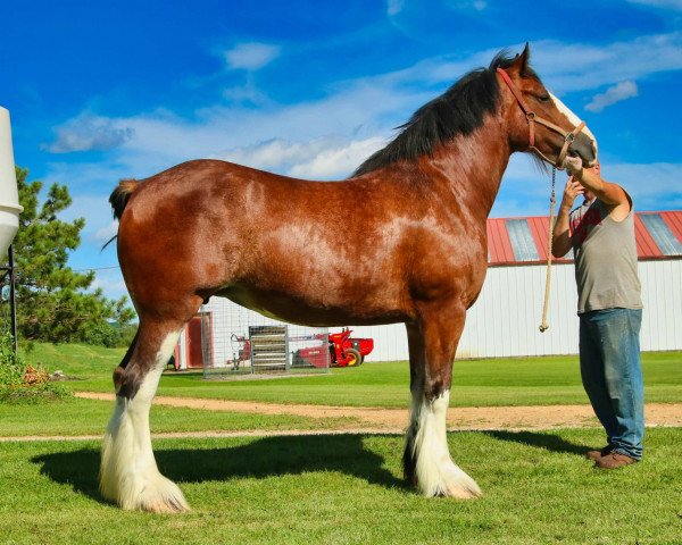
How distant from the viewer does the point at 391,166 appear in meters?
5.27

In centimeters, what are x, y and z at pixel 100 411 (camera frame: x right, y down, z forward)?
(-383, 222, 1171)

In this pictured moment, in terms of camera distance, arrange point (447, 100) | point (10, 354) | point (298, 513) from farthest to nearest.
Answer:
point (10, 354) > point (447, 100) > point (298, 513)

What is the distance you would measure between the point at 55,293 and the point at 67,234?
1.88 metres

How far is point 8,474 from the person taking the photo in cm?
588

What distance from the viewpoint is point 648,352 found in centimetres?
3083

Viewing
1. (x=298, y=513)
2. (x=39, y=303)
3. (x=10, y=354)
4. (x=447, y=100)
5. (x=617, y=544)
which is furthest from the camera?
(x=39, y=303)

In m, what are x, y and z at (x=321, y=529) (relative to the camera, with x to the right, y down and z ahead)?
(-0.11, 1.45, 4.15)

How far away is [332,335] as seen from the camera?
26828 mm

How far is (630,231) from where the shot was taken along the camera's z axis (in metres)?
6.01

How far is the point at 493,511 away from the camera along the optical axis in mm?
4445

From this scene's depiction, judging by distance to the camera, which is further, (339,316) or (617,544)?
(339,316)

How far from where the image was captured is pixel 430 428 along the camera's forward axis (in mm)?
4949

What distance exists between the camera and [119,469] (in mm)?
4629

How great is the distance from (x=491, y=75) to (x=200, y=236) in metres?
2.52

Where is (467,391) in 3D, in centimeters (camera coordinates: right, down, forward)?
(250, 234, 1452)

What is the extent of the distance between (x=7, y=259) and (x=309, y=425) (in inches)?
540

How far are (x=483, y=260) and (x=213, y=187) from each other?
6.29 ft

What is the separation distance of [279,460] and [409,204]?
8.58ft

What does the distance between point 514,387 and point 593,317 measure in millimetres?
10073

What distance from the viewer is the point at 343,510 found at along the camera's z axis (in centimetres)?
458

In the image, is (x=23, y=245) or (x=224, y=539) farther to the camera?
(x=23, y=245)
